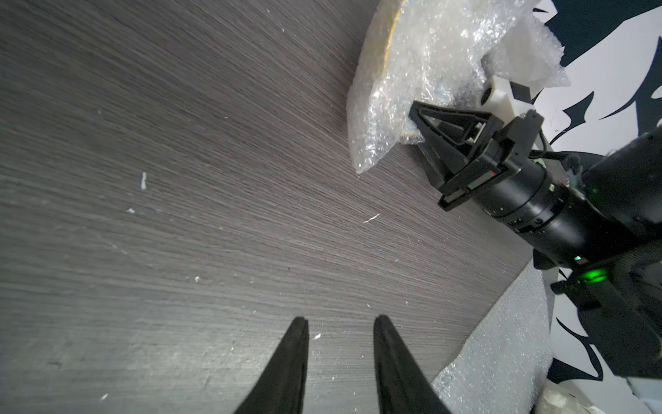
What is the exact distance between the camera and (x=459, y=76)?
0.705 feet

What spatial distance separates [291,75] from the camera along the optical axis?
18.7cm

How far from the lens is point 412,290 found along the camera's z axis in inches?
10.92

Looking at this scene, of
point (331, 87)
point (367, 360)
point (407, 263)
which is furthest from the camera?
point (407, 263)

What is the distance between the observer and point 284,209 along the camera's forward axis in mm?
187

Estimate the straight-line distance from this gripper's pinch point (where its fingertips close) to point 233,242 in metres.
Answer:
0.104

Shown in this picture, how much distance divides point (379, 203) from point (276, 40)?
0.164 meters

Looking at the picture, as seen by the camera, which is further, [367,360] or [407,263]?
[407,263]

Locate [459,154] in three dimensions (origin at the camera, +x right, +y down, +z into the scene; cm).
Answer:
(10.1, -3.5, 18.7)

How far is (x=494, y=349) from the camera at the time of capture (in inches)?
15.93

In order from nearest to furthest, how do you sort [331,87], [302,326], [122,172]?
[302,326], [122,172], [331,87]

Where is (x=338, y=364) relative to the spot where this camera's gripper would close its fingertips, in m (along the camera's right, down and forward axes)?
(0.004, 0.096, 0.125)

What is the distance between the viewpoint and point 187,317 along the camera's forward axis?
5.97 inches

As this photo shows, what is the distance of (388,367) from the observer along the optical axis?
7.1 cm

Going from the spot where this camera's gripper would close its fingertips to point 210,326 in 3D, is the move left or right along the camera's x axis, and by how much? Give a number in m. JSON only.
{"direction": "left", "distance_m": 0.086}

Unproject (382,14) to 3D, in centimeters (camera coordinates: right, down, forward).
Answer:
(3.6, -13.2, 17.6)

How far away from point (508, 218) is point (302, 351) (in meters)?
0.207

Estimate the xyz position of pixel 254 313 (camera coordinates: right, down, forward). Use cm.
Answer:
(-6.1, 8.1, 17.6)

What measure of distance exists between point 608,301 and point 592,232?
0.161 ft

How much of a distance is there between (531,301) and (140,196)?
2.258 feet

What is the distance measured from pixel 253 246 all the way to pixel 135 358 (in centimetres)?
8.8

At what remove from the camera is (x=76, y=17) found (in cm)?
12.0

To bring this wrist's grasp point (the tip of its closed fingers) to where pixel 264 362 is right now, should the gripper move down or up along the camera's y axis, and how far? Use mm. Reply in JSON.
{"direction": "down", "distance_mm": 68}

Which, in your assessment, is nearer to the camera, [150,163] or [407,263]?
[150,163]

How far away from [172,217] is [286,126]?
0.326 ft

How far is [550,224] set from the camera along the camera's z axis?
0.190 metres

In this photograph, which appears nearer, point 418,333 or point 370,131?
point 370,131
